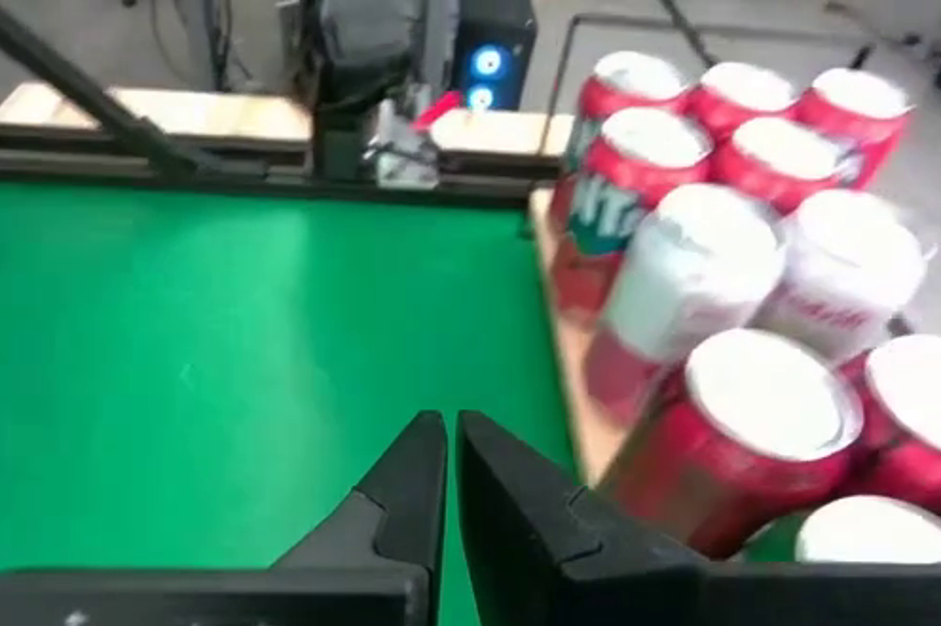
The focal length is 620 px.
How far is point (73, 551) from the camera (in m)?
0.322
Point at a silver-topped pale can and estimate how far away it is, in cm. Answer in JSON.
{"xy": [858, 257], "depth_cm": 26.9}
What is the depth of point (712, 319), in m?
0.276
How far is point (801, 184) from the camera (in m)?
0.311
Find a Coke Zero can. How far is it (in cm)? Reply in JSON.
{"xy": [854, 107], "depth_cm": 37.0}
